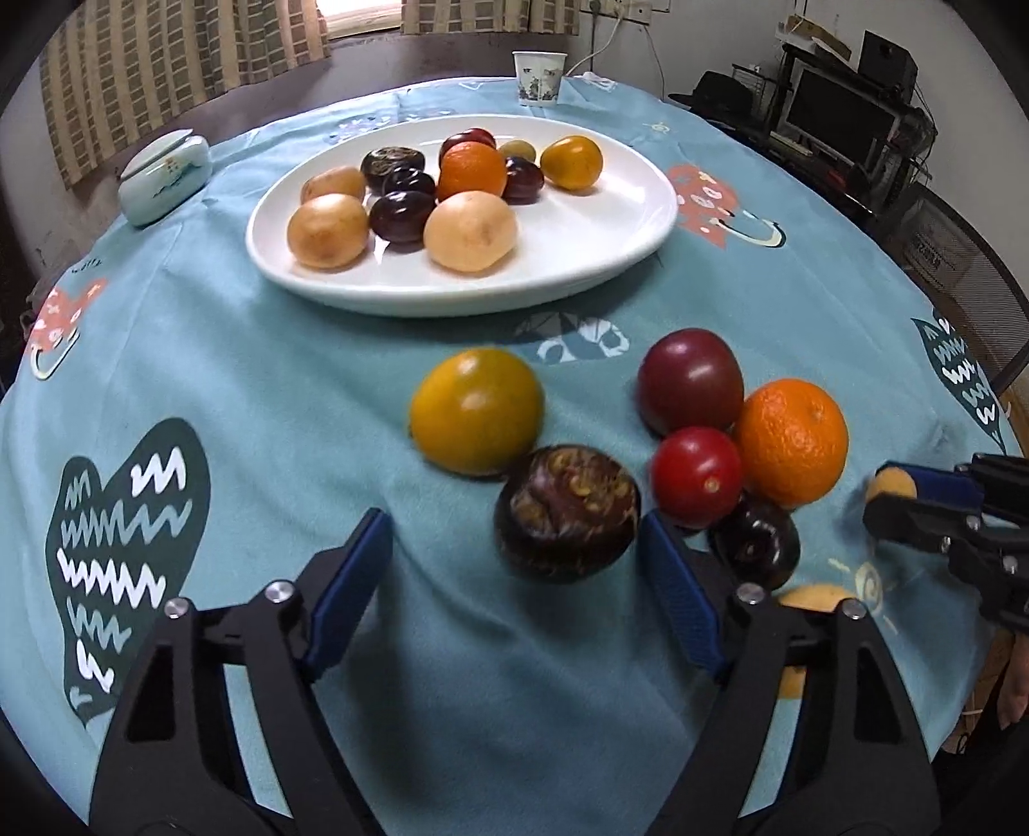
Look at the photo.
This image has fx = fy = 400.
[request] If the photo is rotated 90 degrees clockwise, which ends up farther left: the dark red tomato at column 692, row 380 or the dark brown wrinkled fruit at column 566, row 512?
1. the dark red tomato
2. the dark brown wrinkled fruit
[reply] 2
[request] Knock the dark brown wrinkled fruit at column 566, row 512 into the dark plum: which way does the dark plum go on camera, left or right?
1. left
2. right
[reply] 2
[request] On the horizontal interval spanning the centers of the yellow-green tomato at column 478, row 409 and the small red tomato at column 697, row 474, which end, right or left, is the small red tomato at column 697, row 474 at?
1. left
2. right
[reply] 2
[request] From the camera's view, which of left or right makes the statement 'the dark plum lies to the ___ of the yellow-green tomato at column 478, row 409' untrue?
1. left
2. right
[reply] 1
